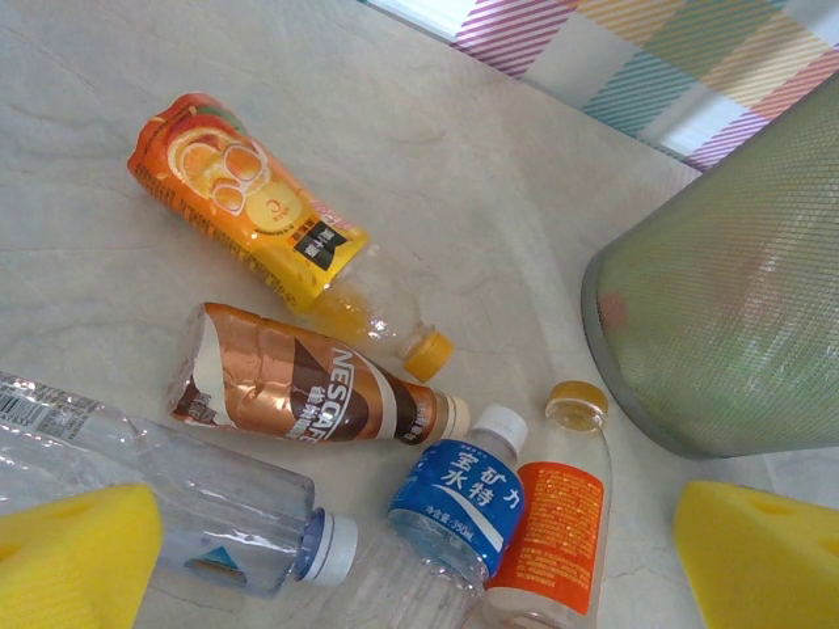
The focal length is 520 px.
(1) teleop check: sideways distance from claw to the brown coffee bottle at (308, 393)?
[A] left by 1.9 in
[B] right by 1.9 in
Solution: A
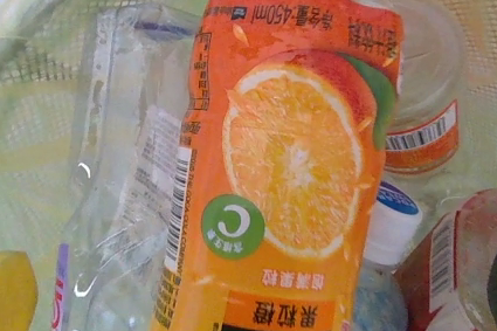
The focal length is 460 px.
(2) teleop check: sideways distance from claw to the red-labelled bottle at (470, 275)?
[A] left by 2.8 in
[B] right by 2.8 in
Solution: B
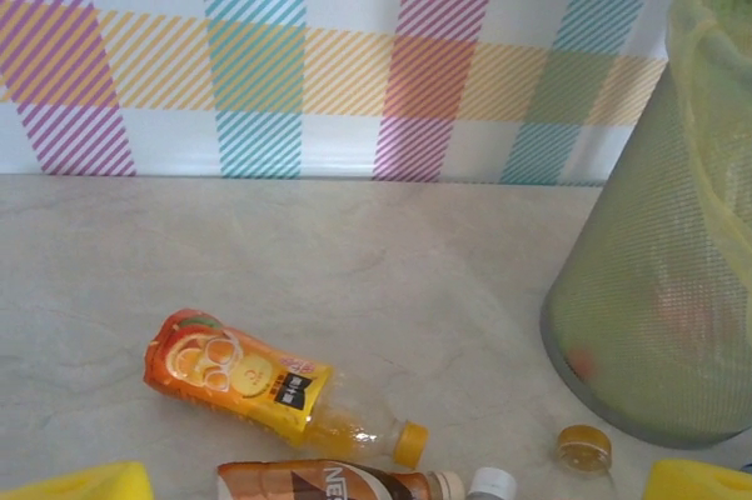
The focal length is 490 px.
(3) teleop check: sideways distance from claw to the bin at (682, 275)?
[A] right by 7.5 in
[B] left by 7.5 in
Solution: A
